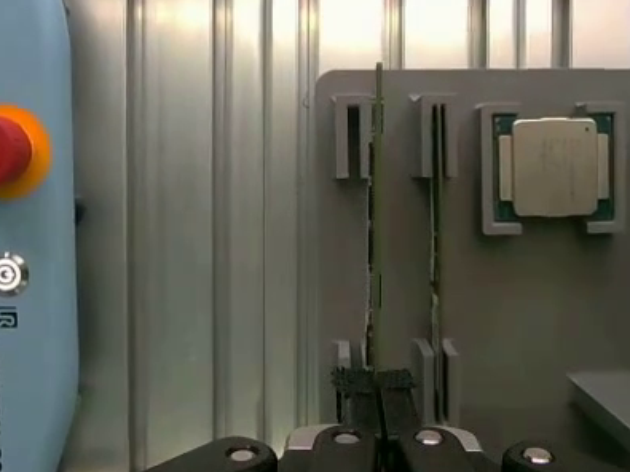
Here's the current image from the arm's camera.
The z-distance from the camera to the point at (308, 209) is 29.6 cm.
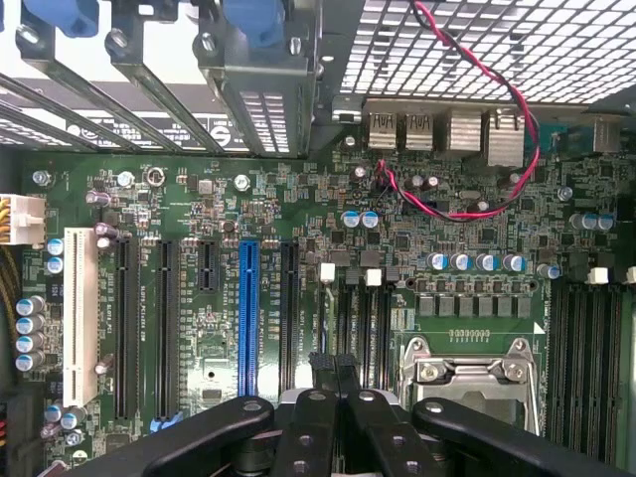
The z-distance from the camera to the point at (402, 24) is 10.8 cm.
